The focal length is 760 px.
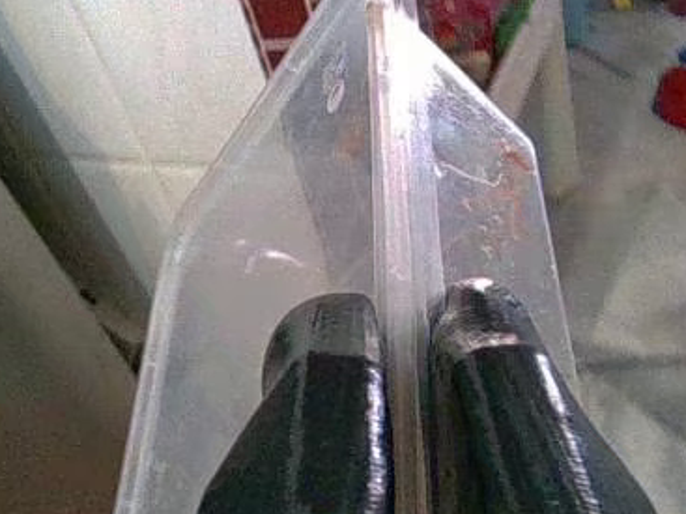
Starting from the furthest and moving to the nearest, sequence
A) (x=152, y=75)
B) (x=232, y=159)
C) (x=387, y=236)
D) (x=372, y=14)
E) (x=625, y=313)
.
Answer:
(x=625, y=313), (x=152, y=75), (x=232, y=159), (x=372, y=14), (x=387, y=236)

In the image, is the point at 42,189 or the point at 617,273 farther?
the point at 617,273

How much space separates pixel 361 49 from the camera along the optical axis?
0.464 ft

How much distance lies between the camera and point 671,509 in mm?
826

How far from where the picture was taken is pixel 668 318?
3.276ft

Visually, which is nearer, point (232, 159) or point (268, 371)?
point (268, 371)

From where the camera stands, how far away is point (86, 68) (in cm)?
64.5

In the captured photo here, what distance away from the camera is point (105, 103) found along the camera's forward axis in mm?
666

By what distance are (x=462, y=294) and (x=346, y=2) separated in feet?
0.260

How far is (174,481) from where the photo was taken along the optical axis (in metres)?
0.170

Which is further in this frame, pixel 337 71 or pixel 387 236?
pixel 337 71

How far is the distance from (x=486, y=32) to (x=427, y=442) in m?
0.835

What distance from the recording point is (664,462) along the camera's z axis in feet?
2.833

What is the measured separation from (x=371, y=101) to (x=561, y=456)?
0.077 meters

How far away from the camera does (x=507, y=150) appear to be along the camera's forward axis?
0.574 ft

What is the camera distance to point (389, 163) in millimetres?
112

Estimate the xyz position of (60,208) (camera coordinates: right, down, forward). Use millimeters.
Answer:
(-308, -53, 826)

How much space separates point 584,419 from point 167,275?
0.149 meters

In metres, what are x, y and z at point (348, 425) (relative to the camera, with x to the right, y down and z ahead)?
(0.000, 0.015, 0.068)

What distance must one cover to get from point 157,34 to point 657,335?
73.3 centimetres

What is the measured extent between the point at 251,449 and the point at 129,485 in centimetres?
11.4

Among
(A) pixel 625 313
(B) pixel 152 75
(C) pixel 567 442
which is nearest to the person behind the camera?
(C) pixel 567 442

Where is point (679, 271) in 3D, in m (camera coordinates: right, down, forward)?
(0.462, 0.021, 1.051)
